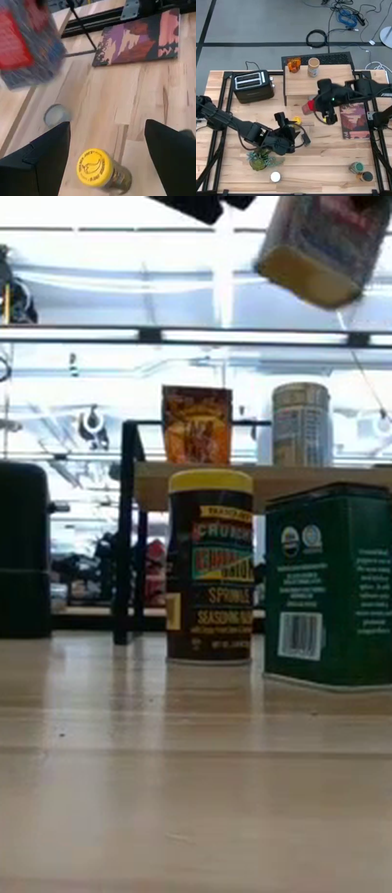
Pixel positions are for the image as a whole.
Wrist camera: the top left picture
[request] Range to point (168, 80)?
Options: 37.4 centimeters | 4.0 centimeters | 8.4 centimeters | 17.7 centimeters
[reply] 37.4 centimeters
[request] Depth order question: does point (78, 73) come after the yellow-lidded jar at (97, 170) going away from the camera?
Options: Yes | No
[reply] Yes
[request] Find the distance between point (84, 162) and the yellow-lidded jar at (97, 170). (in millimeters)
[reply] 21 millimeters
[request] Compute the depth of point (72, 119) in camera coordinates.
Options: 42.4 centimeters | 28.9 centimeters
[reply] 42.4 centimeters
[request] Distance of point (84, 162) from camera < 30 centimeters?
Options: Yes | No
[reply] Yes
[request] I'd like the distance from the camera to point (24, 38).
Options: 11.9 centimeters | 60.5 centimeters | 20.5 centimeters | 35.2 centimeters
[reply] 11.9 centimeters
